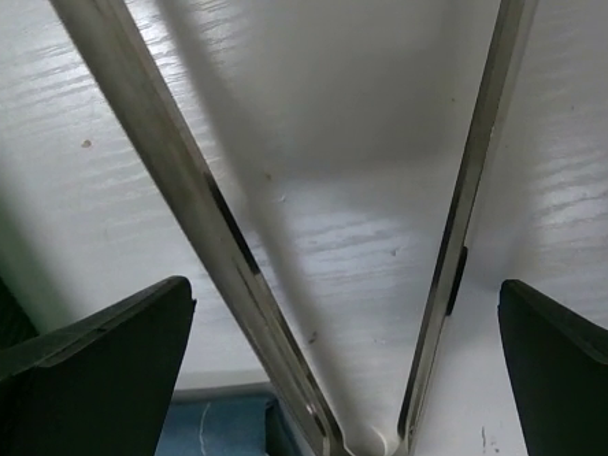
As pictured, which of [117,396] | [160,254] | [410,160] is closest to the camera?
[117,396]

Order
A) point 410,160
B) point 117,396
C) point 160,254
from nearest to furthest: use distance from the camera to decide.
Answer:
1. point 117,396
2. point 410,160
3. point 160,254

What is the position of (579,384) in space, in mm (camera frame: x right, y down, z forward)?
(48, 27, 88)

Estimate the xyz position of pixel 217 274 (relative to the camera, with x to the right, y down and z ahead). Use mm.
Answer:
(-24, 13, 157)

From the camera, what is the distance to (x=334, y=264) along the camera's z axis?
15.2 cm

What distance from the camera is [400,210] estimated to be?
0.140 metres

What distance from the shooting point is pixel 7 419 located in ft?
0.262

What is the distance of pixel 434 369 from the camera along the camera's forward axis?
0.544 ft

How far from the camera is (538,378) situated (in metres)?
0.110

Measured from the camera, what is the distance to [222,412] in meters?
0.178

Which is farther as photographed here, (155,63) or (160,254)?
(160,254)

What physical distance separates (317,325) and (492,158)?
0.238 ft

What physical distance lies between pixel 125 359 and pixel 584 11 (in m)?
0.121

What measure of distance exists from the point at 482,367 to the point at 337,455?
5.9 centimetres

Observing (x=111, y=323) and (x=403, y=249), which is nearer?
(x=111, y=323)

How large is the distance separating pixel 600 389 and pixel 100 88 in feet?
0.413

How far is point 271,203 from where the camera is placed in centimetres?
14.5

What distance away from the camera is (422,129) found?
0.127 m

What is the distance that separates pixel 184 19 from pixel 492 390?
0.139 metres

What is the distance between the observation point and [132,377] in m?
0.118

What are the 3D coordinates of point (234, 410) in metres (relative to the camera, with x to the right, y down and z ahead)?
(-0.022, 0.059, 0.178)

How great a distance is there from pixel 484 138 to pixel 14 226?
0.133m

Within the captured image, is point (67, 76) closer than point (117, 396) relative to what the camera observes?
No
